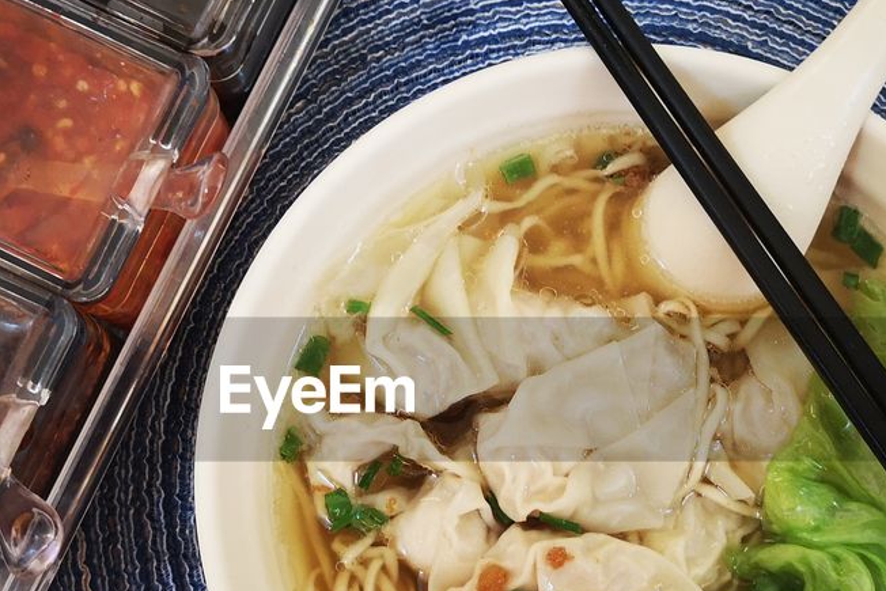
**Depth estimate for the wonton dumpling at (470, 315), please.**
411 millimetres

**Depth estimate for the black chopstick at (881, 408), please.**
359 millimetres

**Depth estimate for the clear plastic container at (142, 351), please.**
399 millimetres

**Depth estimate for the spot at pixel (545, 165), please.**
417 millimetres

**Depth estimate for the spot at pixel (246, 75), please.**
407 millimetres

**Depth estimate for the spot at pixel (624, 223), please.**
419 millimetres

